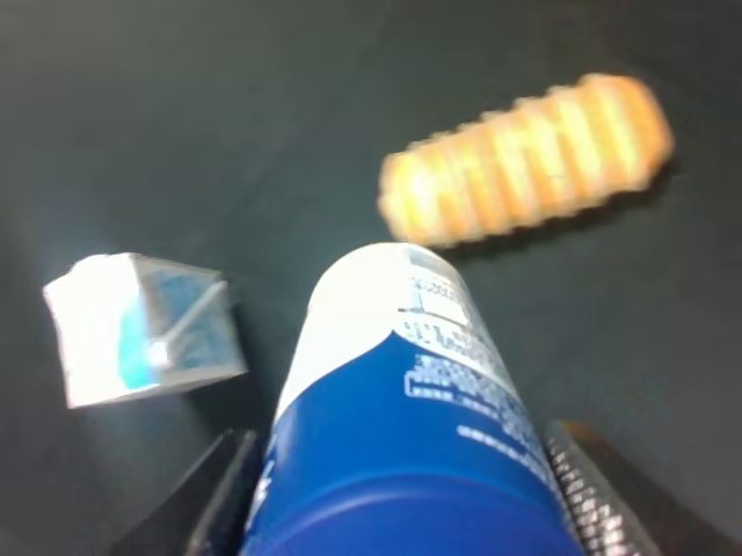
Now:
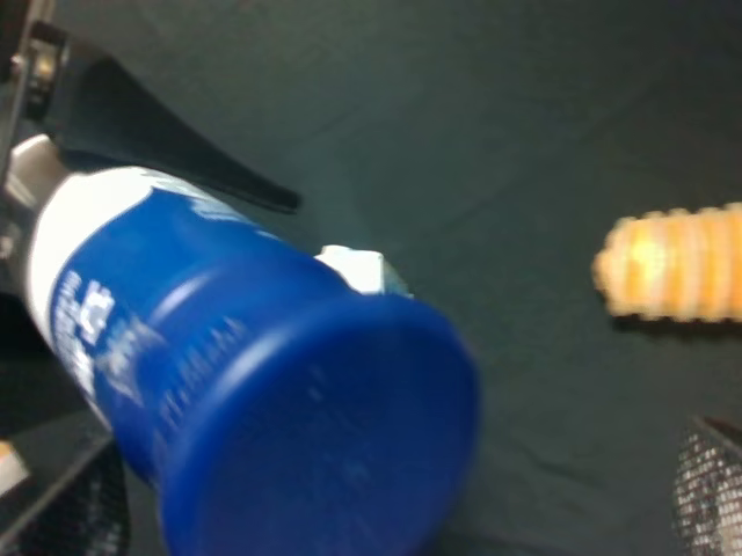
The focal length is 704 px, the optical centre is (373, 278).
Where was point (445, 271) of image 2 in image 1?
[253, 253]
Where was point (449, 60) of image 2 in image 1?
[205, 43]
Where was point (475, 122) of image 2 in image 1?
[245, 97]
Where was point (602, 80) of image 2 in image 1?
[353, 24]
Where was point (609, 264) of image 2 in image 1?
[389, 206]
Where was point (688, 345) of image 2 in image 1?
[492, 263]
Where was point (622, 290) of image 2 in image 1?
[407, 227]
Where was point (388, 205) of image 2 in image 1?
[183, 202]
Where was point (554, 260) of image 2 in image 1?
[351, 213]
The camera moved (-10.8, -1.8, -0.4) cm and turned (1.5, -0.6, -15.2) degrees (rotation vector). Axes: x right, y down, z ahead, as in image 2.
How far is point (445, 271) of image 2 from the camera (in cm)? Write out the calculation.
In image 1: (253, 253)
Lens distortion: small
Without the rotation = (253, 253) rotated by (-1.5, 0.6, 15.2) degrees = (269, 242)
Disparity in x = 269 - 445 = -176 px
Pixels from centre = 269 - 373 = -104 px
Depth = (focal length * move right - pixels from centre * move ahead) / disparity = (704 * (-10.8) - (-104) * (-0.4)) / (-176) = (-7603.2 - 41.6) / (-176) = -7644.8 / (-176) = 43.4 cm
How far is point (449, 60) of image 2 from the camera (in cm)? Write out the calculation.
In image 1: (205, 43)
Lens distortion: small
Without the rotation = (205, 43) rotated by (-1.5, 0.6, 15.2) degrees = (278, 29)
Disparity in x = 278 - 449 = -171 px
Pixels from centre = 278 - 373 = -95 px
Depth = (focal length * move right - pixels from centre * move ahead) / disparity = (704 * (-10.8) - (-95) * (-0.4)) / (-171) = (-7603.2 - 38) / (-171) = -7641.2 / (-171) = 44.7 cm
